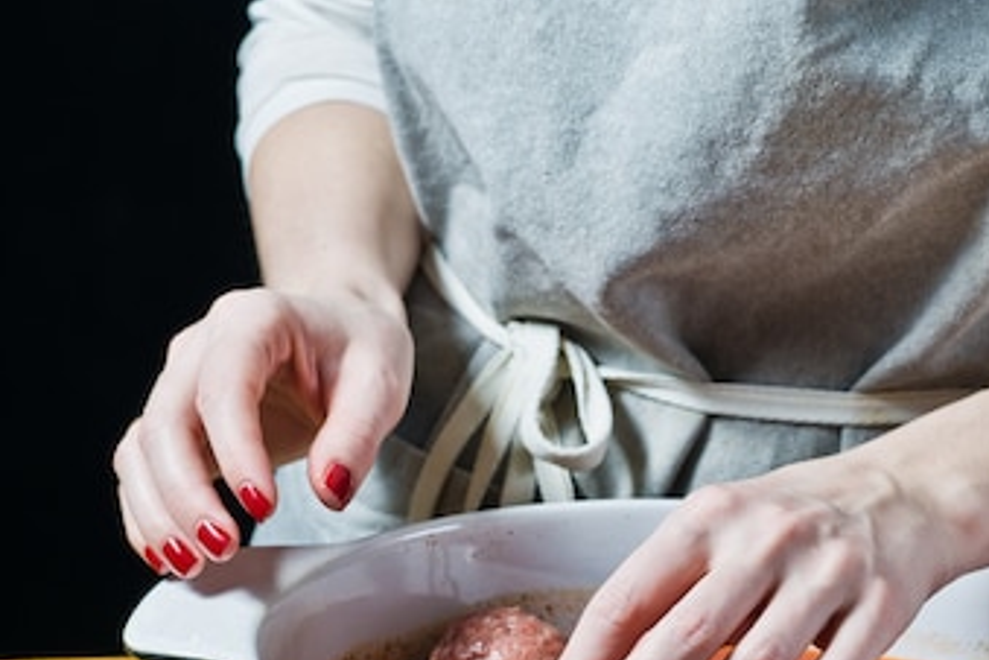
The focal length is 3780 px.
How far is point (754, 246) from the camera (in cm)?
122.7
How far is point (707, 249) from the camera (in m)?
1.230
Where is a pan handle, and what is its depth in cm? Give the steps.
Position in the image: (220, 608)
Edge pixels: (135, 655), (348, 547)
Size in pixels = √((348 − 135)² + (655 − 547)²) = 239 px
Real size ≈ 7.0 cm
Distance from the camera = focal length × real size ÷ size in pixels = 3780 × 7.0 ÷ 239 = 110.7 cm
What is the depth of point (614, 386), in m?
1.283
